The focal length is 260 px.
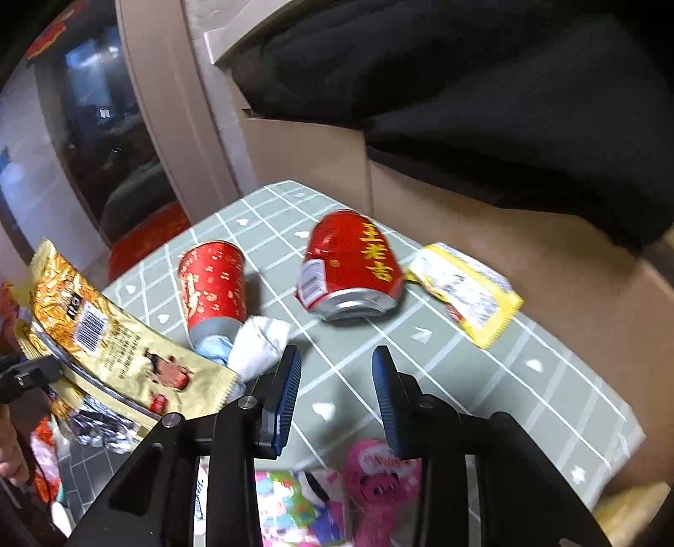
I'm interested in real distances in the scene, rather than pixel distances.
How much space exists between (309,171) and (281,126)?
110 mm

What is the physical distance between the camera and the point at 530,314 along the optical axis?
19.3 cm

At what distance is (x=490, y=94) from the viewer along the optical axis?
4.38 inches

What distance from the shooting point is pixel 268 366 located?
0.175 meters

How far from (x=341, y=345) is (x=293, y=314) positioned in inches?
2.19

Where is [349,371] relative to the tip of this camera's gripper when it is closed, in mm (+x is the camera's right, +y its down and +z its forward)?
(10, 29, 61)

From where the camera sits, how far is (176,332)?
233 mm

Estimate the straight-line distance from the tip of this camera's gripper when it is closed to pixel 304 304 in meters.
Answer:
0.077

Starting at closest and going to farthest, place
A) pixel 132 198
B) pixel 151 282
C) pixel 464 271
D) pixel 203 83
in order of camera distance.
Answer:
pixel 464 271
pixel 151 282
pixel 203 83
pixel 132 198

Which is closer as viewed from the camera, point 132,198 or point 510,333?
point 510,333

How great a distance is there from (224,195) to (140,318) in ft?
1.778

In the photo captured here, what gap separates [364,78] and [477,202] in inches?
6.03

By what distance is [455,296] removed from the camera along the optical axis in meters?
0.205

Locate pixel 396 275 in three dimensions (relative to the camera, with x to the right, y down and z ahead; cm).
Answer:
(4.9, -0.8, 20.3)

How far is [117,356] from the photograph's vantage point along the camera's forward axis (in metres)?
0.121

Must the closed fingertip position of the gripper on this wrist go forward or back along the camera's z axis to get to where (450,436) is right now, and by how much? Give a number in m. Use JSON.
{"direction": "back", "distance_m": 0.071}

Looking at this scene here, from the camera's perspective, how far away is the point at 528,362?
16.5cm

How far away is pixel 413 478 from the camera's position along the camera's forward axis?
0.118 metres

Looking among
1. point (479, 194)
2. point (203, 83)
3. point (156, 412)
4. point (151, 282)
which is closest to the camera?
point (156, 412)

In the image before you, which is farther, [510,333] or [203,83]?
[203,83]

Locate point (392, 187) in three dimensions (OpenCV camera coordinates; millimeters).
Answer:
(66, -113, 280)

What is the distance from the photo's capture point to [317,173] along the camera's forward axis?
40.0cm

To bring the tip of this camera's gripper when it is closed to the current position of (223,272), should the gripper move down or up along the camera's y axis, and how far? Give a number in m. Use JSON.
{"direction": "up", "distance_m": 0.048}

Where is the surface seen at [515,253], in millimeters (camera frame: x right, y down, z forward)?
(156, -27, 185)

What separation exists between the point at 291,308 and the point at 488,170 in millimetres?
205

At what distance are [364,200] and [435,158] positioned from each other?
15.7 centimetres

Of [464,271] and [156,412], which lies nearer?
[156,412]
